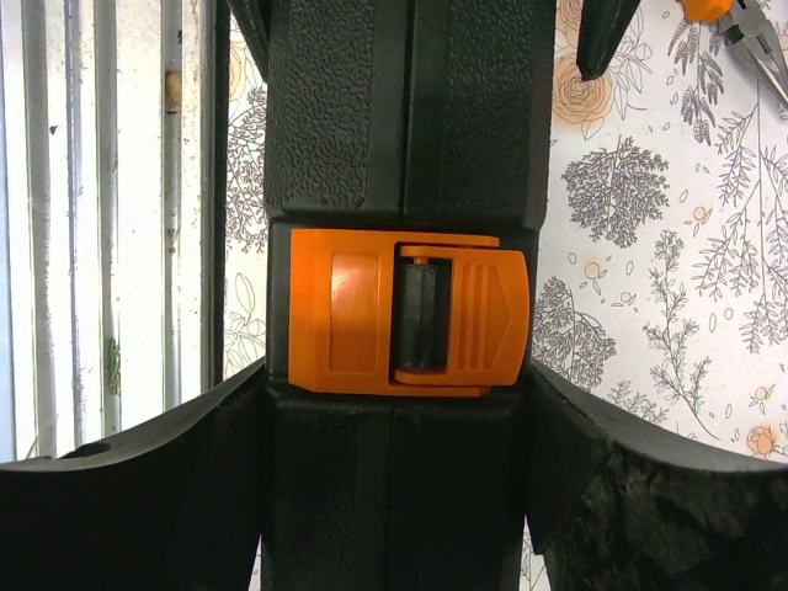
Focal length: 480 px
nearest to tool tip (the flipped-out orange latch at <342, 270> vs the orange-handled pliers at <747, 31>) - the flipped-out orange latch
